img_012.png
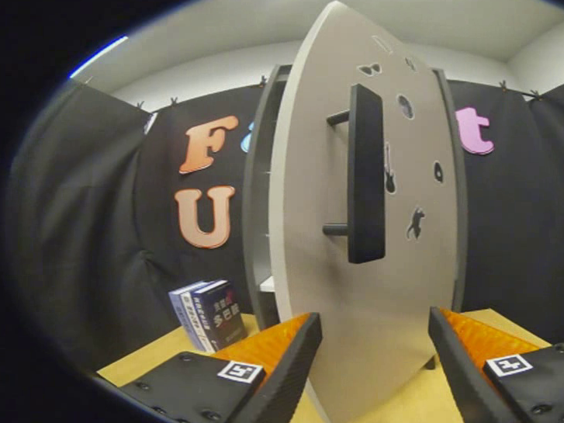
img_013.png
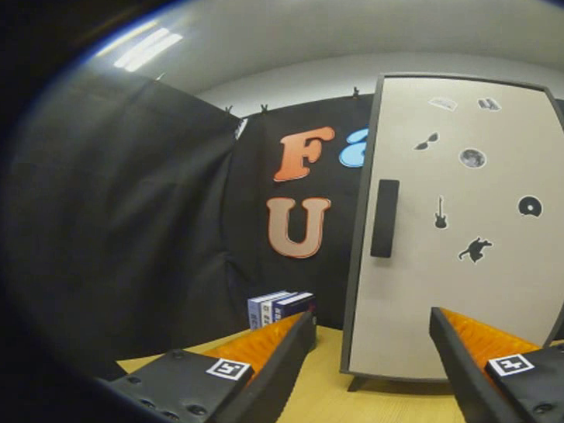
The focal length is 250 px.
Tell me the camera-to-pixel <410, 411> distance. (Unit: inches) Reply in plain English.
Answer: Around 12.9 inches.
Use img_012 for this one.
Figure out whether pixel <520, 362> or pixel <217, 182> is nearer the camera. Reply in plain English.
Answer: Pixel <520, 362> is closer.
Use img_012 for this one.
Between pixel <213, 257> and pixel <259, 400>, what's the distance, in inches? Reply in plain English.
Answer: My estimate is 41.6 inches.
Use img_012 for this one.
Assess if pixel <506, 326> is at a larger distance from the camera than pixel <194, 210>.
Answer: no
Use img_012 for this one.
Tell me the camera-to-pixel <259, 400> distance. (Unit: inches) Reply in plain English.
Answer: 2.5 inches, roughly.
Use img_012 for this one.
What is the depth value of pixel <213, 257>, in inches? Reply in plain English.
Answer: 42.1 inches from the camera.
